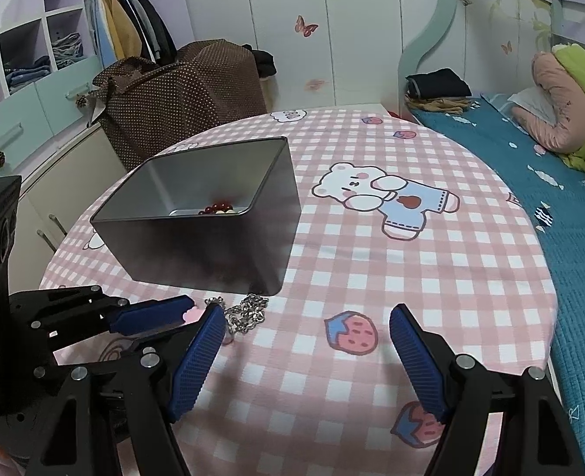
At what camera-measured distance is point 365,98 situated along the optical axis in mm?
1361

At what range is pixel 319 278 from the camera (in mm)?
179

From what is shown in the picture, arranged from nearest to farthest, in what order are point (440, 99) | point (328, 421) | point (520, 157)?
point (328, 421) → point (520, 157) → point (440, 99)

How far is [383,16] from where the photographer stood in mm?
1004

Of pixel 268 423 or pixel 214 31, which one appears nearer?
pixel 268 423

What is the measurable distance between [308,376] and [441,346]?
78 mm

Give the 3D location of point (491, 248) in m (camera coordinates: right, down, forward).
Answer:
(0.150, 0.008, 0.163)

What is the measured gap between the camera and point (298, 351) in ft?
0.47

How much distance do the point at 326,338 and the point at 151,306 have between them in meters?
0.11

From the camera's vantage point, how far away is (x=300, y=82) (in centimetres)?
134.1

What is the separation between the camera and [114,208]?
0.625 feet

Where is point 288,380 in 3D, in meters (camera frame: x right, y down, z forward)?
(-0.003, 0.077, 0.131)

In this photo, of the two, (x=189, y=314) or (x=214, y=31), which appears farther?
(x=214, y=31)

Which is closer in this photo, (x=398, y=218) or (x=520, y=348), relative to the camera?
(x=520, y=348)

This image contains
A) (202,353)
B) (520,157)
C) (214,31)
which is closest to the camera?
(202,353)

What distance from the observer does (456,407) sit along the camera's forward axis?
1.99 inches

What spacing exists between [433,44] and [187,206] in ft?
5.06

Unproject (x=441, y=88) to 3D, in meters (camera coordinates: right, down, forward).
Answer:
(0.716, -0.729, 1.017)

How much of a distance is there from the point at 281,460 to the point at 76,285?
10.27 inches

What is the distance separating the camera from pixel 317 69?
4.195 feet

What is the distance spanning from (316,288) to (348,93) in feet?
4.89

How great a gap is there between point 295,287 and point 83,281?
0.753 ft

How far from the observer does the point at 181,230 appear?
14.5cm
